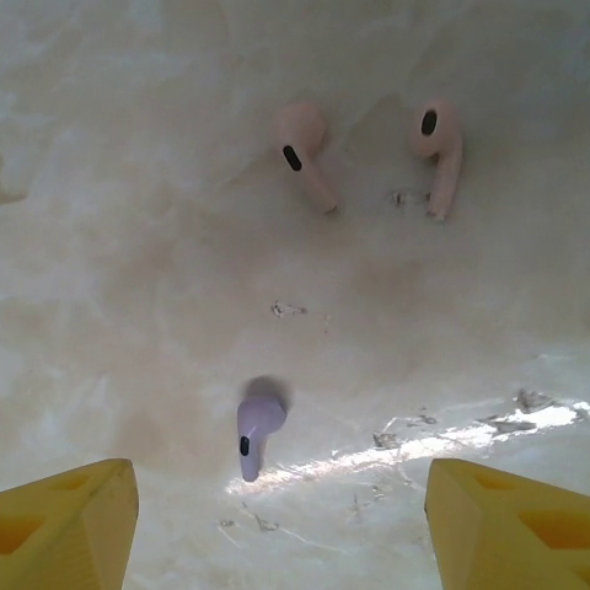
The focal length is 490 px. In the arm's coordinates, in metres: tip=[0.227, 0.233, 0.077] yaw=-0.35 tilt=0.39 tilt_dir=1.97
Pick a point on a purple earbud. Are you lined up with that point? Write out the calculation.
Purple earbud: pixel (261, 412)
Spot straight below the gripper: (337, 372)
Error right in the image ~ -0.023 m
Error up in the image ~ -0.013 m
Image right, in the arm's axes = (cos(yaw), sin(yaw)) = (cos(-0.35), sin(-0.35)) = (0.939, -0.343)
Image up, in the arm's axes = (-sin(yaw), cos(yaw)) = (0.343, 0.939)
Move = error right * image right + error up * image up = -0.023 * (0.939, -0.343) + (-0.013) * (0.343, 0.939) = (-0.026, -0.004) m
Goal = tip + move = (0.227, 0.233) + (-0.026, -0.004) = (0.201, 0.229) m
Length of the move = sqrt((-0.026)**2 + (-0.004)**2) = 0.026 m
Lined up (within 0.02 m)? 0.026 >= 0.02, so no
